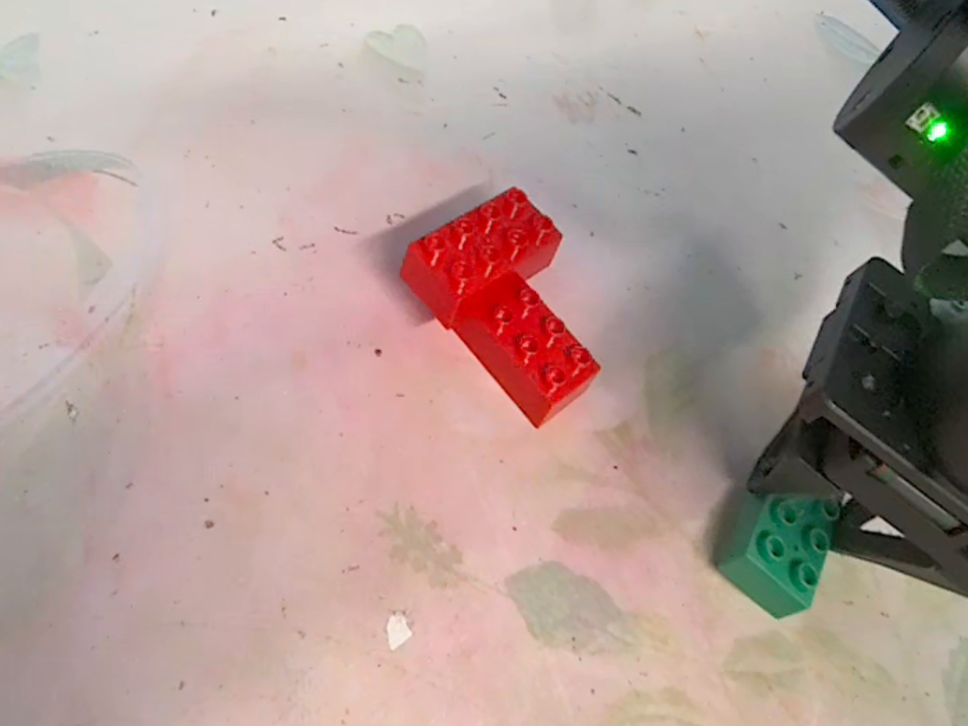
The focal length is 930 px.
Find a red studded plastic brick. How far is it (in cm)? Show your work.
Location: (538, 360)
Endpoints: (479, 293), (571, 399)
Size in the image = sqrt((571 - 479)^2 + (399 - 293)^2) = 140 px
Physical size ≈ 5.4 cm
Distance = focal length * physical size / size in the image = 930 * 5.4 / 140 = 35.9 cm
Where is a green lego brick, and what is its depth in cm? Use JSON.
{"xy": [779, 528], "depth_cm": 35.6}
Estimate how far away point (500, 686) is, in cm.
31.9
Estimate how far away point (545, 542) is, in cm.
35.4
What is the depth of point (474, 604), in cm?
33.2
